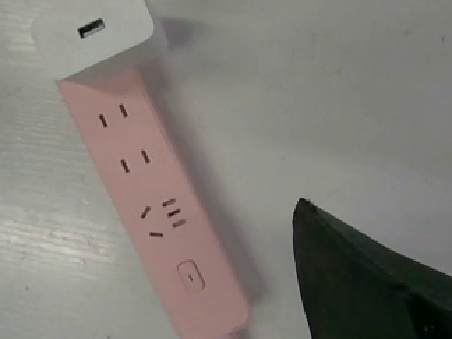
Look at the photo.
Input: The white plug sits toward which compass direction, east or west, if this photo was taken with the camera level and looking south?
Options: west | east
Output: east
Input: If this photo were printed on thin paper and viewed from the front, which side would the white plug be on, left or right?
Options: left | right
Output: left
